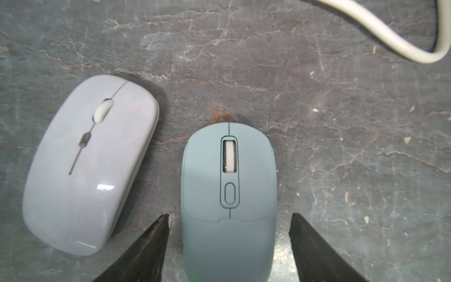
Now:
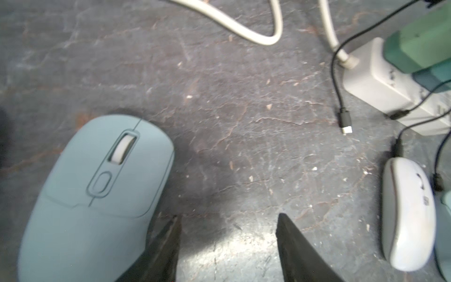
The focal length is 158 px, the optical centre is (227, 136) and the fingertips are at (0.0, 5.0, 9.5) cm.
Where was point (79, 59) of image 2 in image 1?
[224, 57]
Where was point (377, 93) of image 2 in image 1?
out of view
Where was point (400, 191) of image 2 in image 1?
out of view
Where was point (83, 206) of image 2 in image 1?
[225, 219]
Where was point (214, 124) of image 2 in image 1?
[336, 146]
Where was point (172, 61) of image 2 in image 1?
[305, 69]
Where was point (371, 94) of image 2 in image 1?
out of view
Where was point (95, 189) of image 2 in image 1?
[228, 201]
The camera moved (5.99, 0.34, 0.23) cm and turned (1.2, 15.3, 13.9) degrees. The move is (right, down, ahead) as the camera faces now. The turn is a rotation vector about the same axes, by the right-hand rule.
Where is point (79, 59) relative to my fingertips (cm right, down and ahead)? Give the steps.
Match in image 1: (224, 57)
Lens distortion: small
Corrected for the turn = (224, 57) rotated by (-1.2, -15.3, -13.9) degrees = (161, 65)
Parallax in x = 161 - 79 = 82 px
Pixels from centre = 161 - 227 = -66 px
Depth = (focal length * move right - pixels from centre * move ahead) / parallax = (158 * 5.99 - (-66) * 0.23) / 82 = (946.42 - (-15.18)) / 82 = 961.6 / 82 = 11.7 cm
Right of the camera ~ -11.1 cm
Down from the camera ~ -5.3 cm
From the fingertips = (right, down, depth) - fingertips = (-11.1, -5.3, 11.7) - (0.0, 5.0, 9.5) = (-11.1, -10.3, 2.2) cm
If I closed now, would that point be between the fingertips? no
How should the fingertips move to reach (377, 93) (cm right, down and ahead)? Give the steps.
Match in image 1: out of view, so can't triangulate
Depth by eye ~ 17.4 cm
Right of the camera ~ 16.5 cm
Down from the camera ~ -4.4 cm
From the fingertips = (right, down, depth) - fingertips = (16.5, -4.4, 17.4) - (0.0, 5.0, 9.5) = (16.5, -9.4, 7.9) cm
If I closed now, would that point be between the fingertips? no
